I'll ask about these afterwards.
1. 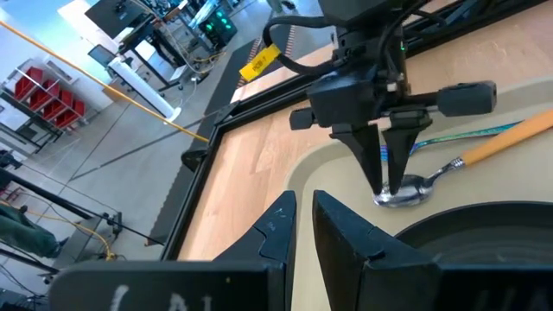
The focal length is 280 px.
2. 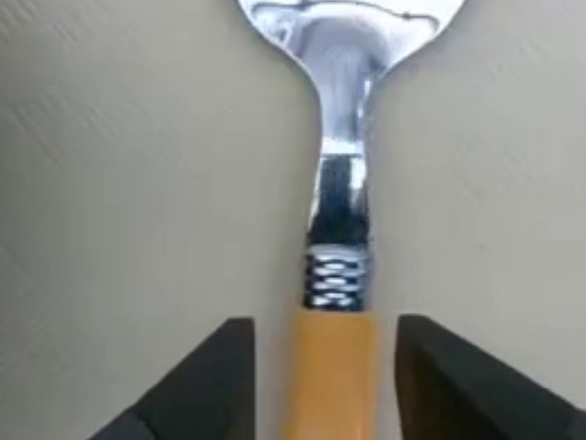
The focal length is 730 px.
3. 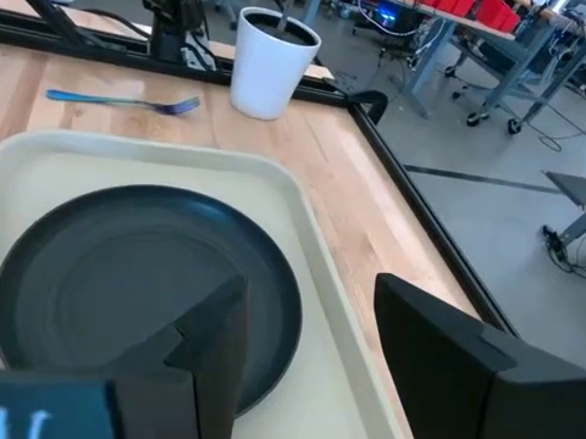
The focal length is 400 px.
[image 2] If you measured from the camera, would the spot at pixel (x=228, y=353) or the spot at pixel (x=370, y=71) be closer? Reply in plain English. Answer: The spot at pixel (x=228, y=353) is nearer the lens.
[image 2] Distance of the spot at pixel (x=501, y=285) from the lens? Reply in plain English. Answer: I'd say 0.130 m.
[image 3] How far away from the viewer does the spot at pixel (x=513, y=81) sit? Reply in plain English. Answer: It's about 3.060 m away.
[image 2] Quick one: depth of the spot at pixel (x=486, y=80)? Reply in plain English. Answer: I'd estimate 0.124 m.
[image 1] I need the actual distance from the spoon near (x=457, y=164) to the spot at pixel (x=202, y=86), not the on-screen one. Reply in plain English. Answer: Best guess: 4.112 m.
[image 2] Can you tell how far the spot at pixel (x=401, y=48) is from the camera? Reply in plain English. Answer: Maybe 0.116 m.
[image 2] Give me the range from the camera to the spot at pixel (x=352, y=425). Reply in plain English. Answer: About 0.120 m.
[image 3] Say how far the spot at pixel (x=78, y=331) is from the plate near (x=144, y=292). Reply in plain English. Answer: About 0.062 m, straight-line.
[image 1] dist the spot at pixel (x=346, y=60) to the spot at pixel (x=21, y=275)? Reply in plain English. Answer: Best guess: 3.973 m.
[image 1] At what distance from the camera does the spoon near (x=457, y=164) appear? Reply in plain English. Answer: Somewhere near 0.295 m.
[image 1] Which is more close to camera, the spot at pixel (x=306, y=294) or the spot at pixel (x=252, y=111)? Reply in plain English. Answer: The nearer one is the spot at pixel (x=306, y=294).
